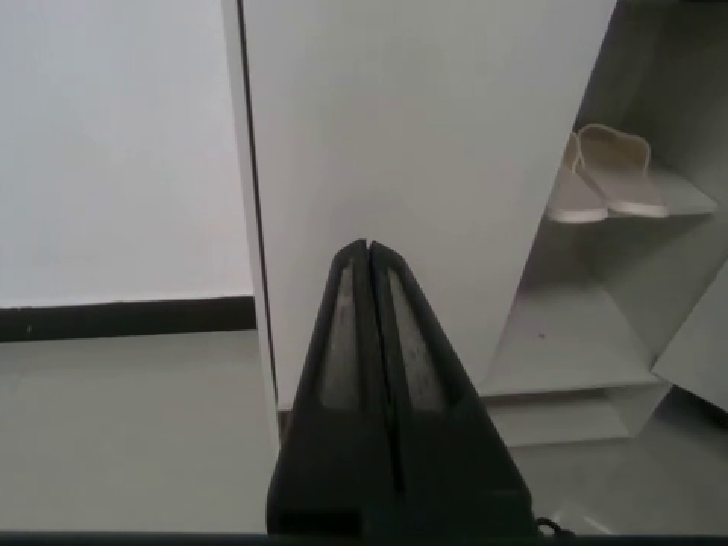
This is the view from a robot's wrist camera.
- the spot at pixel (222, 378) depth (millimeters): 825
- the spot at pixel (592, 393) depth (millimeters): 857
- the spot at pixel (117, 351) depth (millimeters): 848
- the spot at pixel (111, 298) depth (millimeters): 825
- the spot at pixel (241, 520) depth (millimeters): 666
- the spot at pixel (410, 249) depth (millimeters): 481
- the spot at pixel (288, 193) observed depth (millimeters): 414
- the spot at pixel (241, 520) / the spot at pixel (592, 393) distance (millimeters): 593
